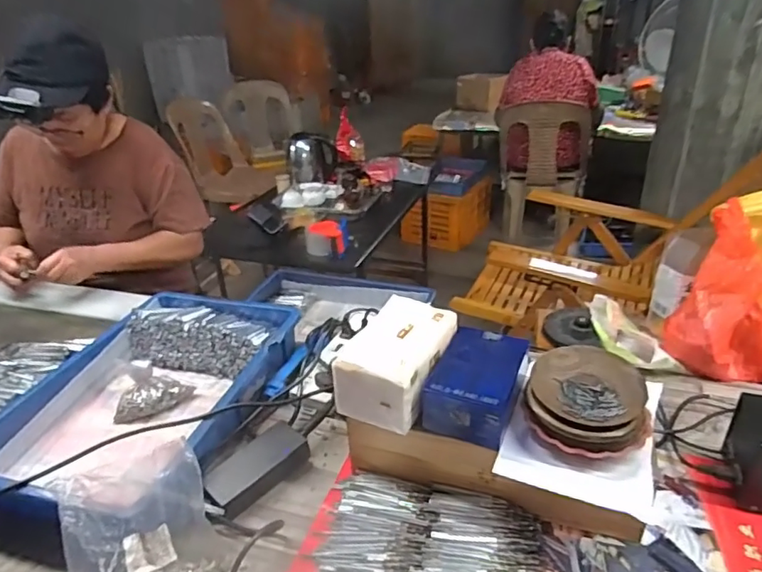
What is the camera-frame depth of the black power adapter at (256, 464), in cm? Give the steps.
Edges: (211, 503), (300, 433)
Actual size across the view ≈ 14.1 cm
Size in the image = √((300 - 211)² + (503 - 433)²) = 113 px
Focal length ≈ 540 px
Distance from the camera = focal length × actual size / size in the image = 540 × 14.1 / 113 = 67.4 cm
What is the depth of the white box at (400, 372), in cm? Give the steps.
Edges: (416, 300), (361, 422)
Actual size across the view ≈ 16.3 cm
Size in the image = √((416 - 361)² + (422 - 300)²) = 134 px
Distance from the camera = focal length × actual size / size in the image = 540 × 16.3 / 134 = 65.7 cm
